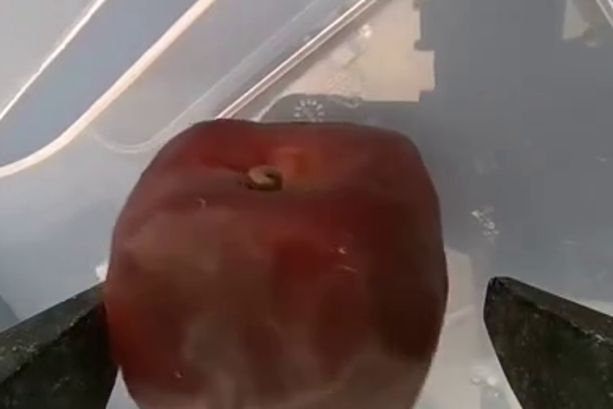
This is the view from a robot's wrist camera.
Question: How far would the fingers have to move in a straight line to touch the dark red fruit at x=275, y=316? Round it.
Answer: 3 cm.

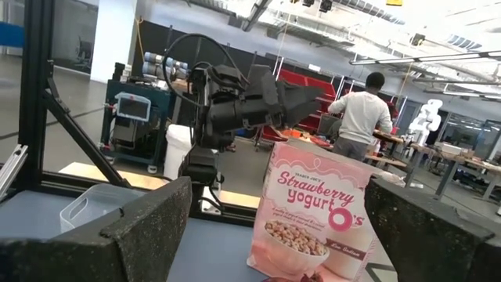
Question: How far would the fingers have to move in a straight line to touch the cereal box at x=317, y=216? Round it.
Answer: 35 cm.

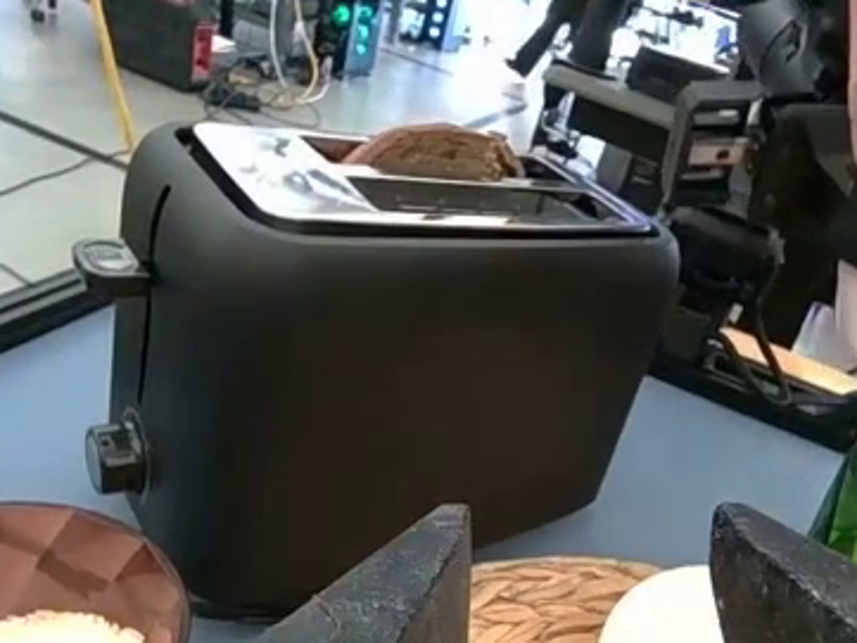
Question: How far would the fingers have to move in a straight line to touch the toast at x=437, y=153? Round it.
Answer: 28 cm.

